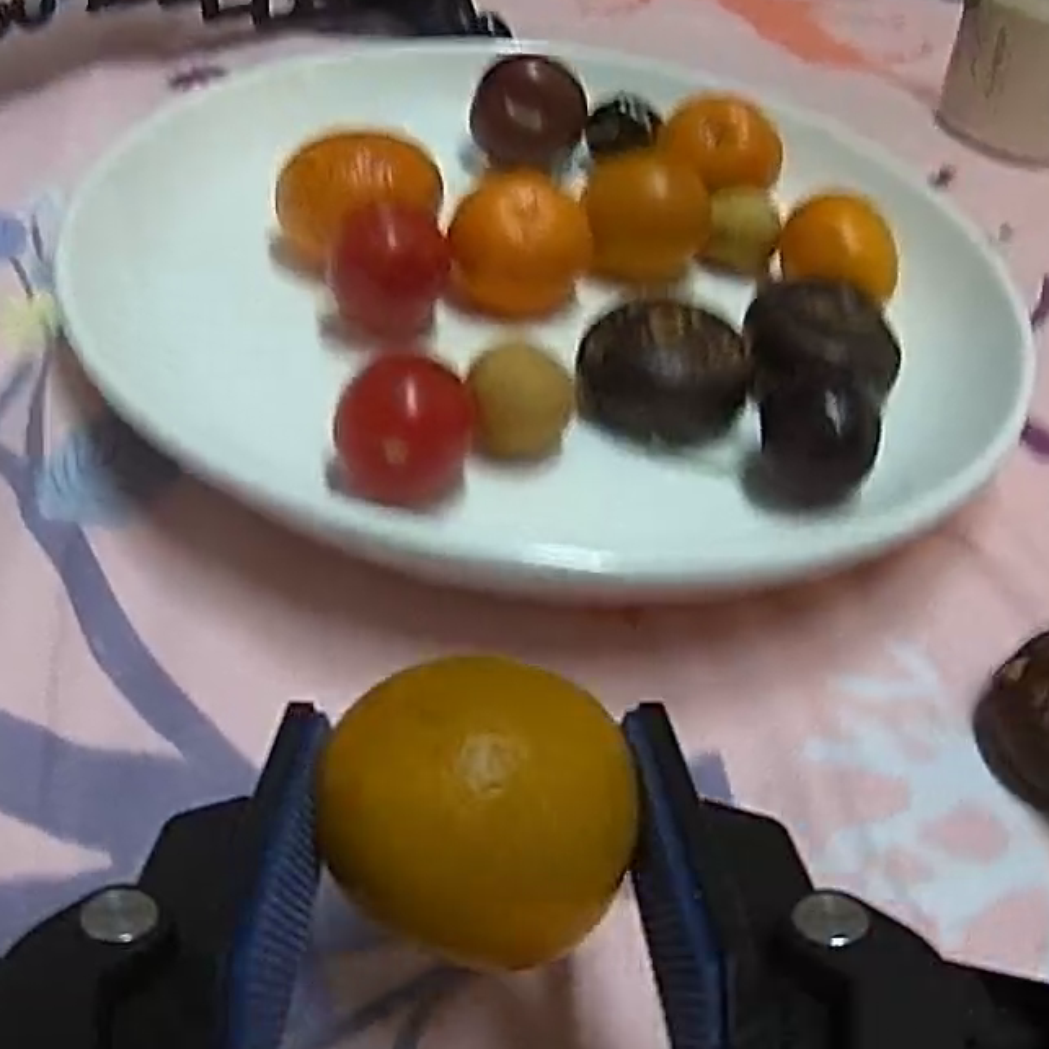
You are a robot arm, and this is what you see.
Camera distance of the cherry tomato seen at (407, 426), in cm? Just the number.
19.2
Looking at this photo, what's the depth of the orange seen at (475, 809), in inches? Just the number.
3.9
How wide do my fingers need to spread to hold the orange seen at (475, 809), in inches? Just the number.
1.4
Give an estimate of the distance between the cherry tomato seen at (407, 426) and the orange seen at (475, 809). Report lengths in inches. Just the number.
4.1
